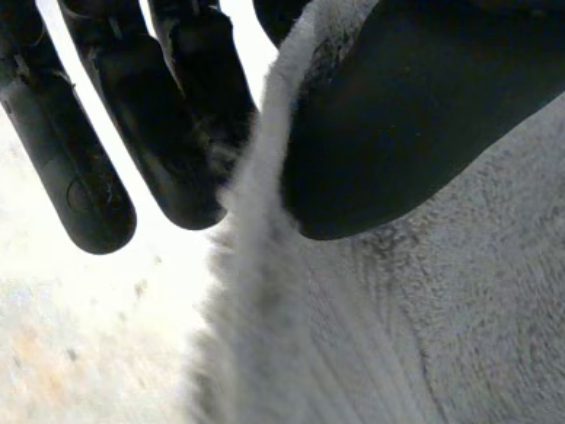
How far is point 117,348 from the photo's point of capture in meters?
0.617

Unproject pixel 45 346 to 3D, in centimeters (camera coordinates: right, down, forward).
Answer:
(-26.5, 15.0, 62.4)

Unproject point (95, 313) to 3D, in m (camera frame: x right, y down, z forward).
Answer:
(-0.214, 0.117, 0.642)

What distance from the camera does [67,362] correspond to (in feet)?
2.010

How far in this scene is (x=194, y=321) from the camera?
626 mm

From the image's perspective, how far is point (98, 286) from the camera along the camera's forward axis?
0.661 m

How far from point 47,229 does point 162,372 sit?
25.1 cm

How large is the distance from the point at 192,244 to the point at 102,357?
0.543 ft

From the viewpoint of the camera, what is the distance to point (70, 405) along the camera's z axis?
23.06 inches

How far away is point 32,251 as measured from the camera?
0.694 meters

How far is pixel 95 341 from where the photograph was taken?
624 mm

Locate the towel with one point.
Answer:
[494, 391]

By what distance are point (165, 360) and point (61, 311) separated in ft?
0.466

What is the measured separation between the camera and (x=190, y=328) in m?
0.622
